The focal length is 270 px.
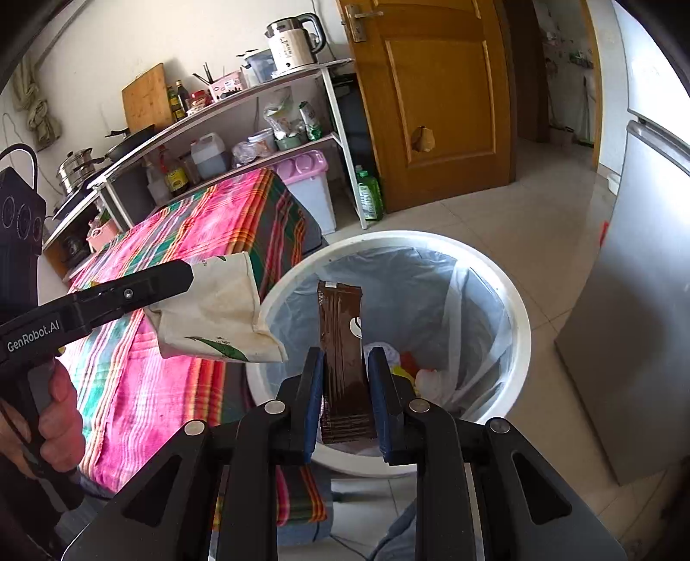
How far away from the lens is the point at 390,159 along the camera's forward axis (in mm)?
1029

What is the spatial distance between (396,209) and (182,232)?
101.9 cm

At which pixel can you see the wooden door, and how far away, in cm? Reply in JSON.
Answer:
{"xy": [436, 95], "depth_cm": 84.5}

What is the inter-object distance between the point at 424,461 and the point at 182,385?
0.167 meters

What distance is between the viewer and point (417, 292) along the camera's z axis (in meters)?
0.312

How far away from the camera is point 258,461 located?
5.5 centimetres

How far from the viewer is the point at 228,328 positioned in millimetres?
150

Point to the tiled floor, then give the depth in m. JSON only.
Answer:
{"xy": [496, 216], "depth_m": 1.038}

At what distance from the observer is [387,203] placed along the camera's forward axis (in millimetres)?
1168

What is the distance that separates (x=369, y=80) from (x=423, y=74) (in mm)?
239

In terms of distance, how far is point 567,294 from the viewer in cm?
66.9

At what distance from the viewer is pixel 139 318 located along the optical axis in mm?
224

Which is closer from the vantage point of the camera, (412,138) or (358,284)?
(358,284)

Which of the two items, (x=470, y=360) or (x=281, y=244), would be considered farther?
(x=281, y=244)

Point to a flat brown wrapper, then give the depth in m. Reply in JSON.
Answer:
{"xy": [343, 345], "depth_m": 0.121}

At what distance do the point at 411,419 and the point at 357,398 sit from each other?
38 mm

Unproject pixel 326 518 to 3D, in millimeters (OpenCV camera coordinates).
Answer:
(-17, 227, 193)

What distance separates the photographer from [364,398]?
4.27 inches

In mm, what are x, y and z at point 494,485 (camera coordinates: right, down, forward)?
(40, 51, 47)

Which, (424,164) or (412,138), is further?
(424,164)
